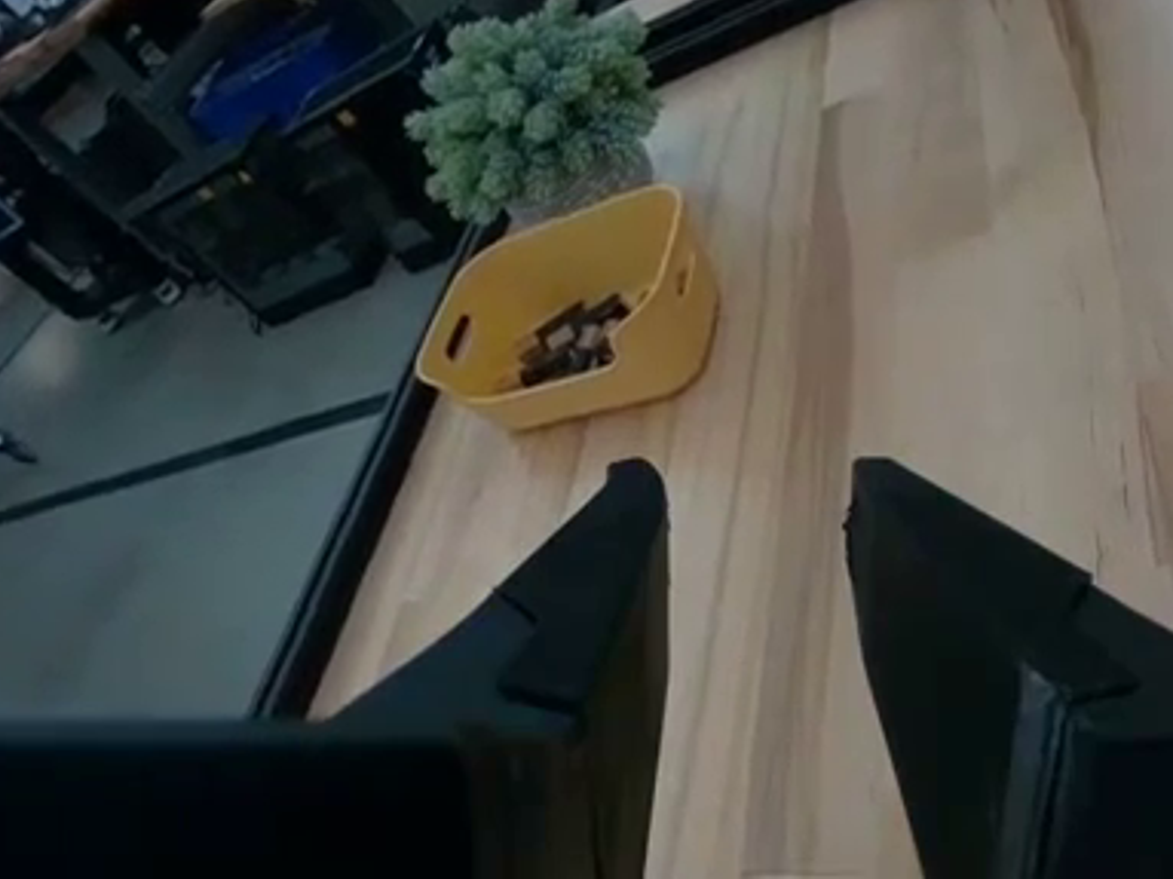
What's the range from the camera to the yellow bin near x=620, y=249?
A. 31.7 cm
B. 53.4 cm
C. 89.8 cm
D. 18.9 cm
B
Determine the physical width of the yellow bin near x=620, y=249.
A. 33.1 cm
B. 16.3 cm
B
